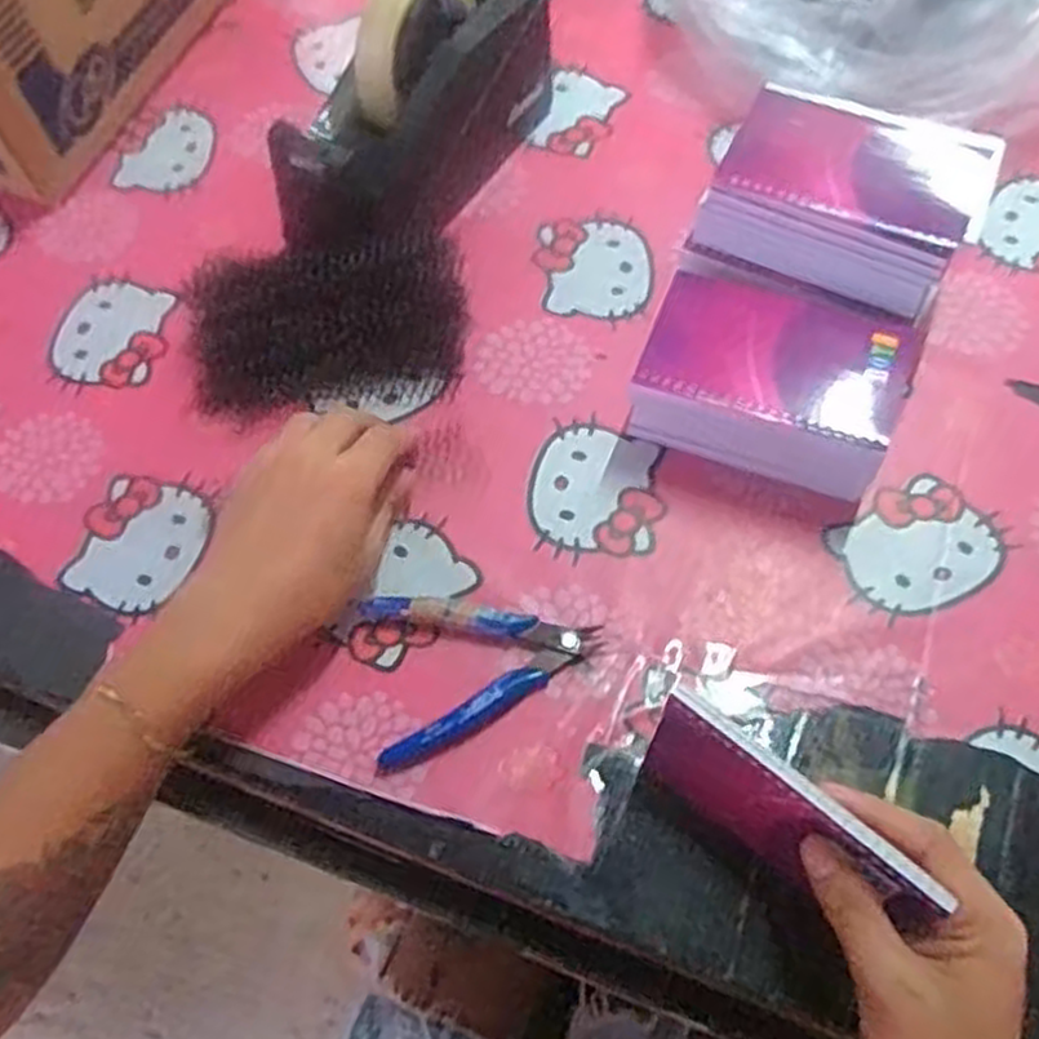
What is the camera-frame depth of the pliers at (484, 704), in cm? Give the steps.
Opposite edges: (377, 770), (599, 630)
Physical span across the view ≈ 13.1 cm
Span in the image = √((599 - 377)² + (770 - 630)²) = 262 px
Focal length ≈ 960 px
Depth = focal length × physical span / span in the image = 960 × 13.1 / 262 = 48.0 cm
